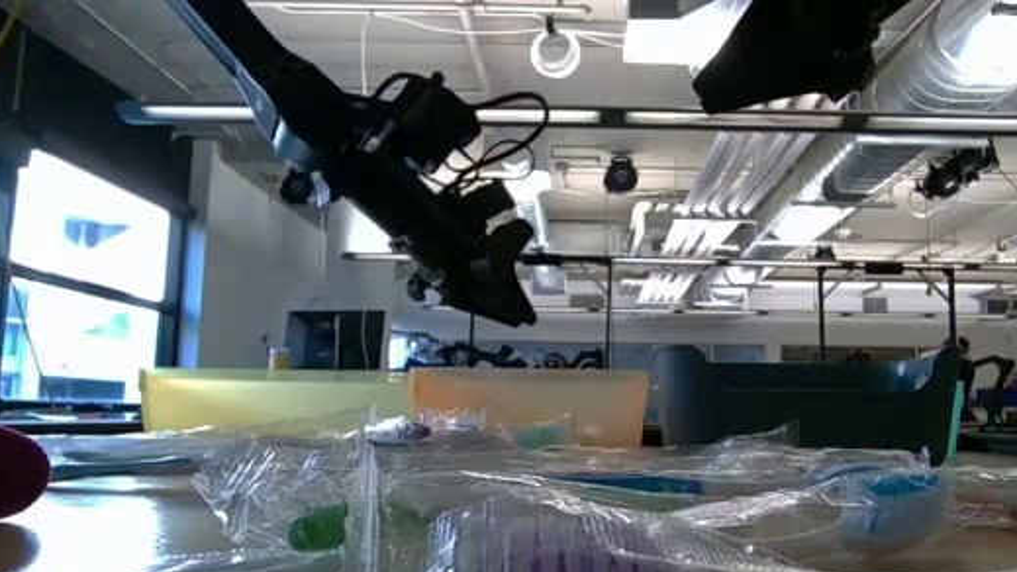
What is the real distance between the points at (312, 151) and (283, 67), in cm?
6.4
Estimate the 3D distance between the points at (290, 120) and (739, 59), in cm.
33.6
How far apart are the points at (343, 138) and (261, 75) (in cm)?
7.1
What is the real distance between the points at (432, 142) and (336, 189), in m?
0.093
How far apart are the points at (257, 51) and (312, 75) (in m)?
0.042
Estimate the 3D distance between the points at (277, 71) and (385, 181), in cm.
11.0
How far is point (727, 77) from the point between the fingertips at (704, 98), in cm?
2.8
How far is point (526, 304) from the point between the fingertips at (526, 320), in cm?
2.9
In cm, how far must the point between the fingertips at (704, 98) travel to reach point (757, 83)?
3.6
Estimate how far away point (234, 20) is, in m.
0.485
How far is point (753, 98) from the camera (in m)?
0.406
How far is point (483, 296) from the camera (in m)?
0.570
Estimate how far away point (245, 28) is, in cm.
48.9
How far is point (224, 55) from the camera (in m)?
0.492
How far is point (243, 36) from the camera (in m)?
0.488
